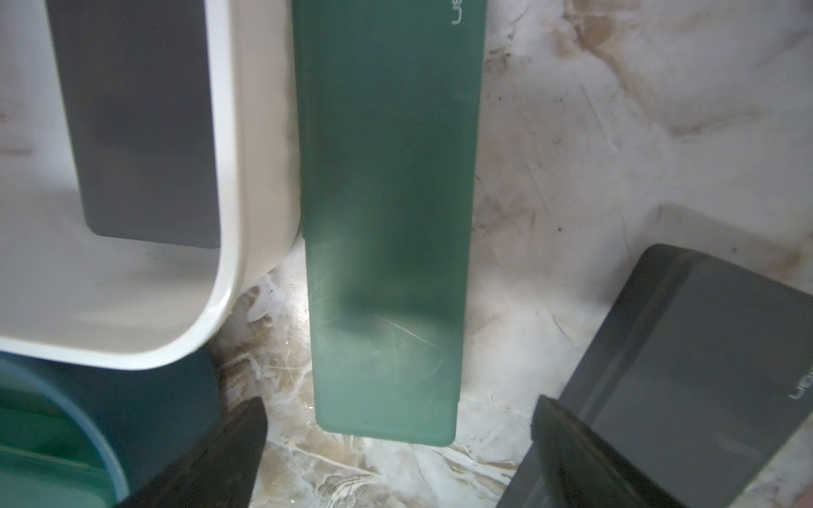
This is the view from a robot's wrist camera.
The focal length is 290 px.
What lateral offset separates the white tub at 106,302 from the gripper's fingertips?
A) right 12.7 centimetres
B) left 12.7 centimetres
B
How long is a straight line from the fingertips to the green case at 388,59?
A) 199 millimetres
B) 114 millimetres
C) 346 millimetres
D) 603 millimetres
B
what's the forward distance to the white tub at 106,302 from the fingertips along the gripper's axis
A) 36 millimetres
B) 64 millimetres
A
